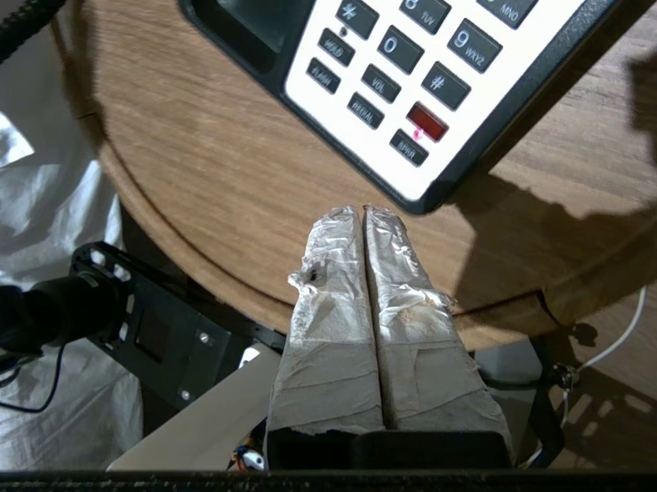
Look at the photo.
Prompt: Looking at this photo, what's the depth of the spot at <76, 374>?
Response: 837 mm

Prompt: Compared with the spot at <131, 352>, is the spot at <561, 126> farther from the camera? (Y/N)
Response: N

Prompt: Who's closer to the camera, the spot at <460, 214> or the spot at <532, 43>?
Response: the spot at <532, 43>

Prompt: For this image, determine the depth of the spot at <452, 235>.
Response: 197 mm

